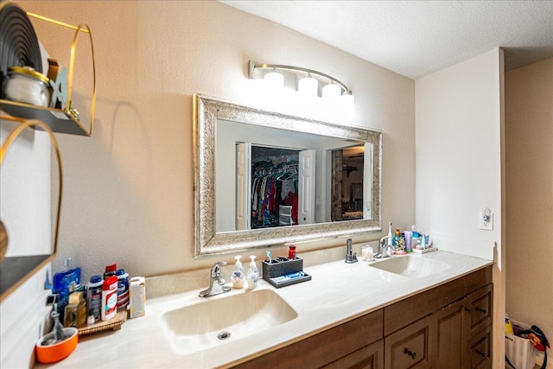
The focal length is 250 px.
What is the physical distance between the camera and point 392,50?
1734 millimetres

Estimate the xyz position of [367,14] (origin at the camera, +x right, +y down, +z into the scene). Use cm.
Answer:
(49, -92, 137)

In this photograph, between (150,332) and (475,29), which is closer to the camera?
(150,332)

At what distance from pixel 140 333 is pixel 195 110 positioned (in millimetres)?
938

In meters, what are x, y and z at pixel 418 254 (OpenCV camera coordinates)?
(1.05, 0.52, 1.87)

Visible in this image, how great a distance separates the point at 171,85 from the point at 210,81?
19 centimetres

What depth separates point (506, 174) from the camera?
212cm

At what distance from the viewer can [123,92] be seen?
109 cm

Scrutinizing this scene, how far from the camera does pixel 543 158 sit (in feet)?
6.31

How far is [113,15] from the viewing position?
1070 mm

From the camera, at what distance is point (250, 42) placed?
1.39 meters

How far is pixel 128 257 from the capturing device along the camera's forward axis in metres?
1.09

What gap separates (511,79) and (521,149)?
23.1 inches

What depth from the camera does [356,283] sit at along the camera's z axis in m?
1.31

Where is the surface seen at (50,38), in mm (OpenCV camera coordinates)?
(-856, -553, 960)

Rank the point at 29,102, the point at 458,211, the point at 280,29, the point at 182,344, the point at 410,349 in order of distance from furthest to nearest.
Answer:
the point at 458,211 > the point at 280,29 > the point at 410,349 > the point at 182,344 > the point at 29,102

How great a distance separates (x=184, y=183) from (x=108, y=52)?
63 cm

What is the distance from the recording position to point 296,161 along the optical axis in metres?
1.55

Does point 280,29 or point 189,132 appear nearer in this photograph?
point 189,132

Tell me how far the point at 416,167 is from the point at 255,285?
68.0 inches

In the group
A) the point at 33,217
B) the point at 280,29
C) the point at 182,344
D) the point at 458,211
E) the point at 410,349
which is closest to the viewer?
the point at 33,217

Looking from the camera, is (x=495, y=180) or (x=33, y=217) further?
(x=495, y=180)

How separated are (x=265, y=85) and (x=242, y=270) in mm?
996
